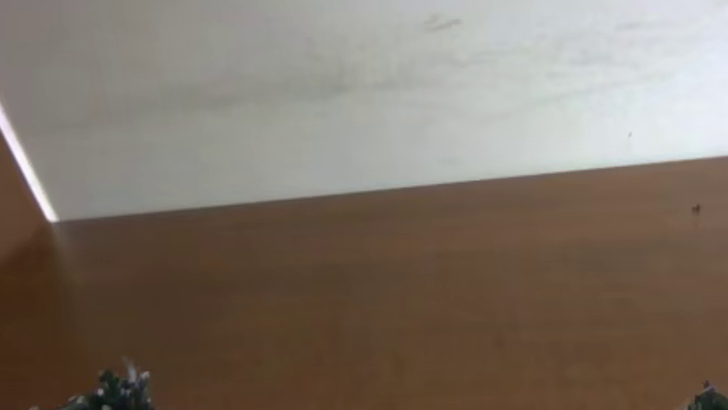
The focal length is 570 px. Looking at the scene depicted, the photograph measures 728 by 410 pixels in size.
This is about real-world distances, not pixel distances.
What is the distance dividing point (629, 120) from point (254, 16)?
15.90 inches

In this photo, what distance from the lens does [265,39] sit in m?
0.612

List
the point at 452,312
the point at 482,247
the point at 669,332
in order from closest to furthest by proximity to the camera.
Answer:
the point at 669,332, the point at 452,312, the point at 482,247

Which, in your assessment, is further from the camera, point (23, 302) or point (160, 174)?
point (160, 174)

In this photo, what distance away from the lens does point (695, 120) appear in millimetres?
556

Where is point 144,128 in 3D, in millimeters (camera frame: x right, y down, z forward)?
(-250, -87, 685)

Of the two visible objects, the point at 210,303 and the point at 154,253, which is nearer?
the point at 210,303

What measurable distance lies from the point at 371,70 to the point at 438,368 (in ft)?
1.133

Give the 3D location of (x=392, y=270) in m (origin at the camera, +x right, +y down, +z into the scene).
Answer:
(0.026, 0.056, 0.486)

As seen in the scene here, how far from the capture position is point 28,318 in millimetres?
535

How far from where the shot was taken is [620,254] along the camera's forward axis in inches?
17.29

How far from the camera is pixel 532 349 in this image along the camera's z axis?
0.362m

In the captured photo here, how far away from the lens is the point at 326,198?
653 mm

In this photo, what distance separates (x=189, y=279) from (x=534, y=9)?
417 mm

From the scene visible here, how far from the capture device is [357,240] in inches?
21.46

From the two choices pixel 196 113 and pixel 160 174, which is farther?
pixel 160 174

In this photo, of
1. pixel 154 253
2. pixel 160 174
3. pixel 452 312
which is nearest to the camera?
pixel 452 312

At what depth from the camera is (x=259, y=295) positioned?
1.619 ft

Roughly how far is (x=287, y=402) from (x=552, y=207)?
30.9cm

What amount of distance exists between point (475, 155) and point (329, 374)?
32.5 centimetres

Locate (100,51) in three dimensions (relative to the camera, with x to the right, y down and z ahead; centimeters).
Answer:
(-28.5, -16.7, 65.5)

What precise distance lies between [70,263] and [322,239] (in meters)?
0.273

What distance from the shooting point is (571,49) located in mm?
553
